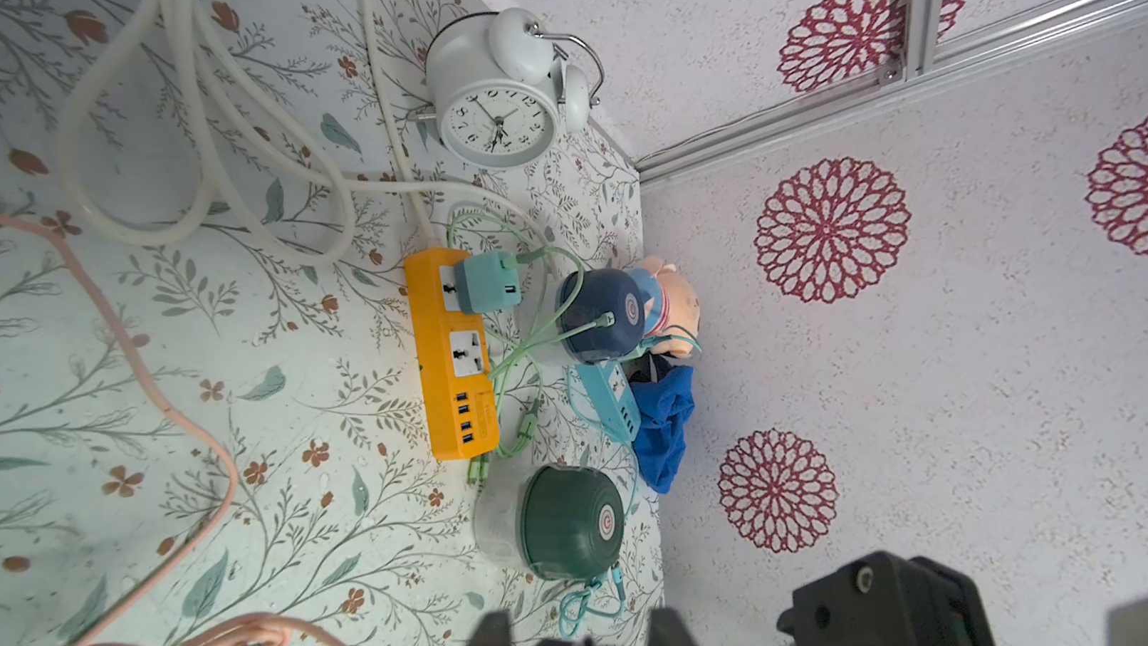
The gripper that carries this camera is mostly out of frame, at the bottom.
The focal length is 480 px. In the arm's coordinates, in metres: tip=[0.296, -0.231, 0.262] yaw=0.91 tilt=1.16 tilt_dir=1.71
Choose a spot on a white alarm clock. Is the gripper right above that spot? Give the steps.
White alarm clock: at (504, 98)
Where the gripper would land: (584, 631)
Offset right in the picture ≈ 0.135 m, after correcting for the viewing angle (in raw pixels, the point is left of the landing spot)
Offset up in the picture ≈ 0.295 m
Picture right, in the arm's axes = (cos(yaw), sin(yaw)) = (cos(0.91), sin(0.91)) = (0.614, 0.790)
Picture up, in the arm's axes = (-sin(yaw), cos(yaw)) = (-0.790, 0.614)
Move = offset right * picture right + offset up * picture up = 0.135 * (0.614, 0.790) + 0.295 * (-0.790, 0.614) = (-0.150, 0.288) m
New position = tip + move = (0.296, -0.231) + (-0.150, 0.288) = (0.146, 0.057) m
Distance to move = sqrt((-0.150)^2 + 0.288^2) = 0.325 m
Lined up (within 0.02 m)? 0.325 >= 0.02, so no
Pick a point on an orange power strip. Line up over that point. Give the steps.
Orange power strip: at (451, 362)
Where the gripper would land: (584, 631)
Offset right in the picture ≈ 0.156 m, after correcting for the viewing angle (in raw pixels, the point is left of the landing spot)
Offset up in the picture ≈ 0.116 m
Picture right, in the arm's axes = (cos(yaw), sin(yaw)) = (cos(0.91), sin(0.91)) = (0.614, 0.790)
Picture up, in the arm's axes = (-sin(yaw), cos(yaw)) = (-0.790, 0.614)
Move = offset right * picture right + offset up * picture up = 0.156 * (0.614, 0.790) + 0.116 * (-0.790, 0.614) = (0.004, 0.194) m
New position = tip + move = (0.296, -0.231) + (0.004, 0.194) = (0.300, -0.037) m
Distance to move = sqrt(0.004^2 + 0.194^2) = 0.194 m
Already lined up (within 0.02 m)? 0.194 >= 0.02, so no
